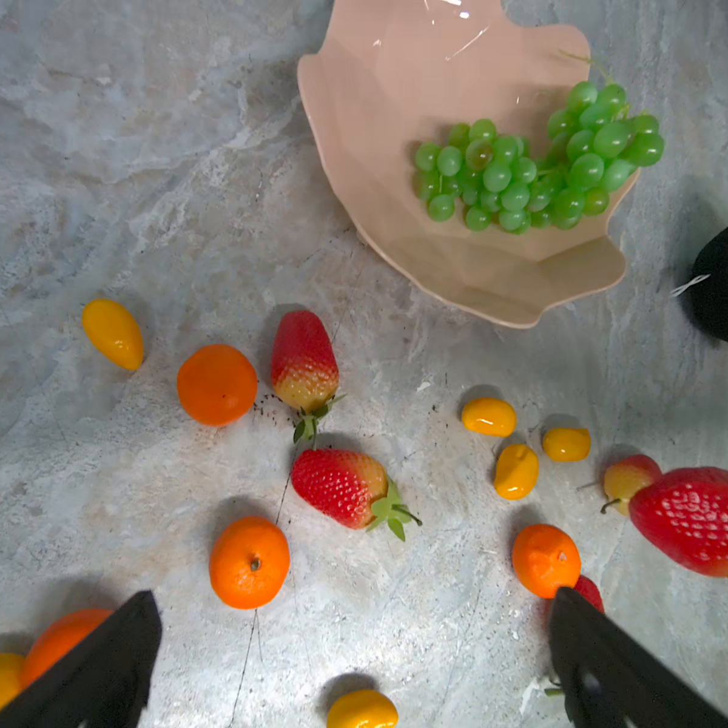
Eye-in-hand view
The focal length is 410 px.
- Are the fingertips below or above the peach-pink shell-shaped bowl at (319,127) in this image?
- Below
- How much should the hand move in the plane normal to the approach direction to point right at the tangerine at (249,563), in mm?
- Left: 54 mm and down: 87 mm
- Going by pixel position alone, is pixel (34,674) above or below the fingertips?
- Below
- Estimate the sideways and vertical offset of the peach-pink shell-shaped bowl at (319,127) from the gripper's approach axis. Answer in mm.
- Left: 21 mm and up: 100 mm
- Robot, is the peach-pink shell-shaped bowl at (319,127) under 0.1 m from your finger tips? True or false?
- False
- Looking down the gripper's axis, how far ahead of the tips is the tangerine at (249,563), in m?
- Approximately 0.082 m
